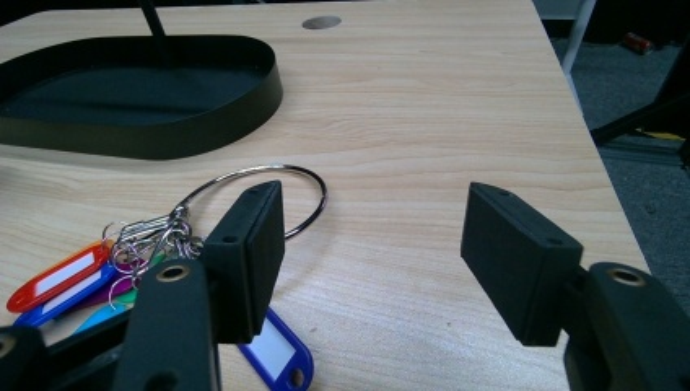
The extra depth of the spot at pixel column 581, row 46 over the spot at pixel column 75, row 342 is 171.9 centimetres.
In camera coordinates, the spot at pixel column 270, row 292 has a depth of 8.7 centimetres.
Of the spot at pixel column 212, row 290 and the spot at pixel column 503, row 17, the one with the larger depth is the spot at pixel column 503, row 17.
